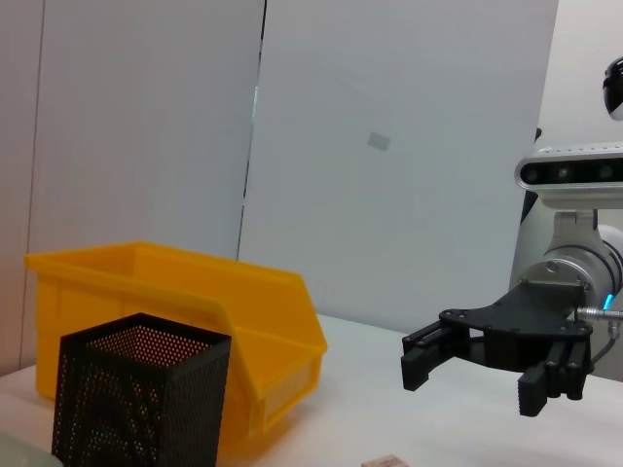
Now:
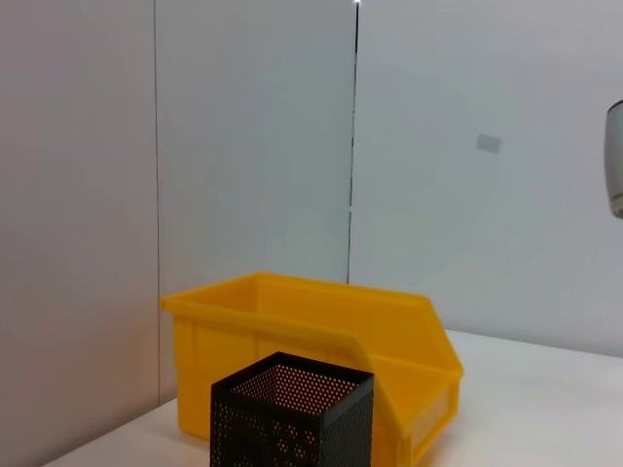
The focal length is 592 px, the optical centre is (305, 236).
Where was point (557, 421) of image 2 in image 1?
[409, 400]
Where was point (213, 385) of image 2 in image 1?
[63, 338]
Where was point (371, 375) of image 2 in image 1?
[228, 337]
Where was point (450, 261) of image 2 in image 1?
[334, 250]
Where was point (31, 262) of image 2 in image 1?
out of view
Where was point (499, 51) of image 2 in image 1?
[395, 54]
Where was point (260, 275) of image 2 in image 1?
[139, 244]
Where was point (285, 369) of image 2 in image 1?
[146, 330]
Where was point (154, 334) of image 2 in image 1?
[18, 295]
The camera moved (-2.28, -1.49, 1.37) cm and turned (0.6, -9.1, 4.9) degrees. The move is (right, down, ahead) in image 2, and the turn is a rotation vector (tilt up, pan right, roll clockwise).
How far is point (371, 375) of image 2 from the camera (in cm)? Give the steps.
Match in image 1: (228, 337)
Lens distortion: small
Without the rotation = (228, 337) rotated by (-0.6, 9.1, -4.9) degrees = (331, 345)
Disparity in x = 331 - 371 = -40 px
Pixels from centre = 331 - 305 = 26 px
Depth = (focal length × move right - pixels from centre × move ahead) / disparity = (592 × (-2.28) - 26 × 1.37) / (-40) = (-1349.76 - 35.62) / (-40) = -1385.38 / (-40) = 34.6 cm
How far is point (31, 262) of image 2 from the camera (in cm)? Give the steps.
Match in image 1: out of view, so can't triangulate
Depth by eye ≈ 44.5 cm
